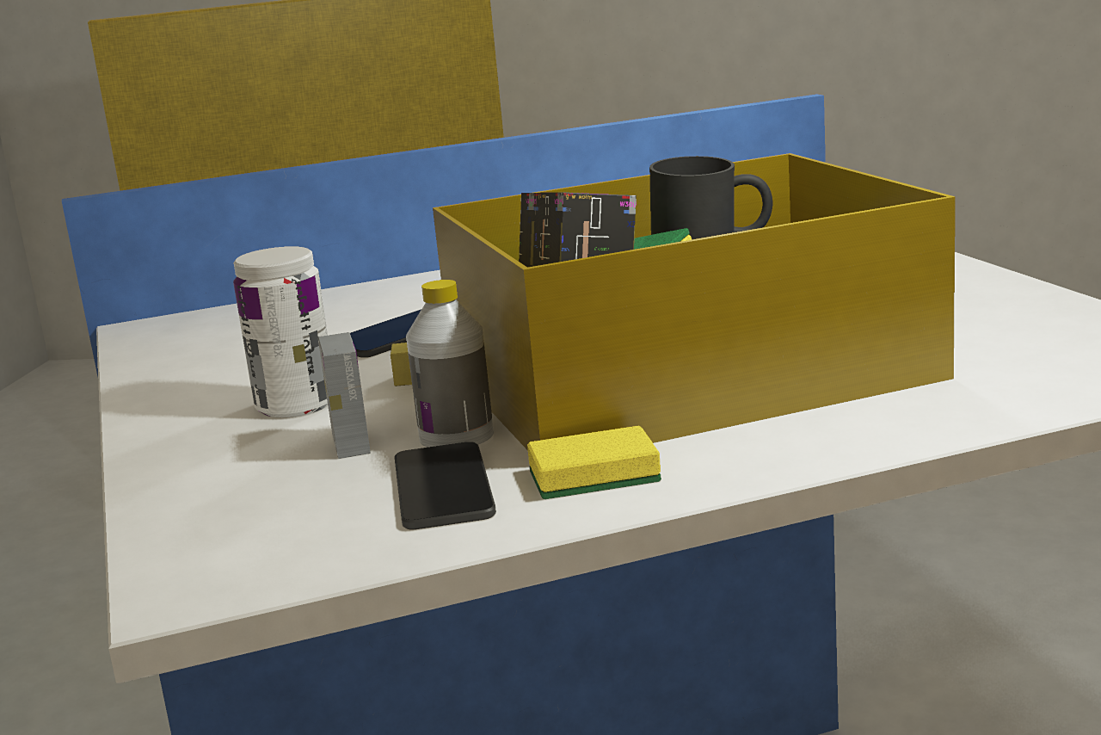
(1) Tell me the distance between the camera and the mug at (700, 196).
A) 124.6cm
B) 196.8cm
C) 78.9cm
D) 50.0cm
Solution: A
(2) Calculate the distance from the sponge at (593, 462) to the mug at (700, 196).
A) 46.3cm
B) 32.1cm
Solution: B
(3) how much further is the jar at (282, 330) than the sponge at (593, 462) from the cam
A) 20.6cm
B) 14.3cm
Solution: A
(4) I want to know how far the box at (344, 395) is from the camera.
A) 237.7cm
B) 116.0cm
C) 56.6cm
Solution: B
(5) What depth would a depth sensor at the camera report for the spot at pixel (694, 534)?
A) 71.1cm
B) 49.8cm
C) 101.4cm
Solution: C
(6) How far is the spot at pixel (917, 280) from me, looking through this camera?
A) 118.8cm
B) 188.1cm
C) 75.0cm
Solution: A
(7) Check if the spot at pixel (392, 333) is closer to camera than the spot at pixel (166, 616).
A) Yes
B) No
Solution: B
